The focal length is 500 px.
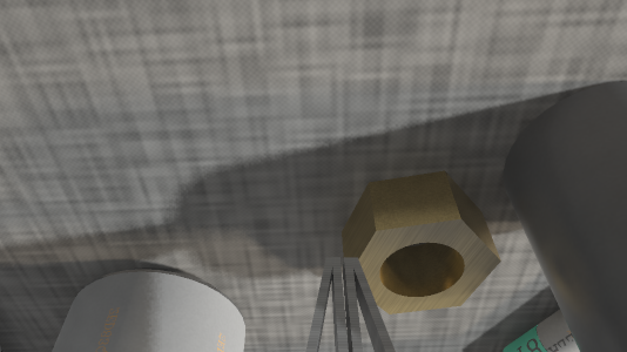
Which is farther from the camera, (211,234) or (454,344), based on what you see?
(454,344)

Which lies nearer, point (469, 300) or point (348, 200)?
point (348, 200)

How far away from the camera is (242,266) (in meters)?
0.144

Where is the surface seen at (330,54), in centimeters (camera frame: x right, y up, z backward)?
(0.3, 2.5, -10.2)

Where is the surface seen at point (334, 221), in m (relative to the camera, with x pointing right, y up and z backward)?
(0.005, -0.012, -0.132)

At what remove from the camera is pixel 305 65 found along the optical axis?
0.103 meters

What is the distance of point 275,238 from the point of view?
136 millimetres

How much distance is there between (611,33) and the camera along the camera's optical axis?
3.95 inches

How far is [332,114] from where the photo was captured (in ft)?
0.365

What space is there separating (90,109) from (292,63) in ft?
0.151

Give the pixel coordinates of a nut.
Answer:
(415, 221)

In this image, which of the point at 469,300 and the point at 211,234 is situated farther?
the point at 469,300

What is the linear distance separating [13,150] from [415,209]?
0.310ft

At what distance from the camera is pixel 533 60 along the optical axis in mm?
104

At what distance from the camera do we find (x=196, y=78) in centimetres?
10.5

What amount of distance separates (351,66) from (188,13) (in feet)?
0.111

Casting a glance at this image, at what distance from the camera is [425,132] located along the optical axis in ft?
0.376
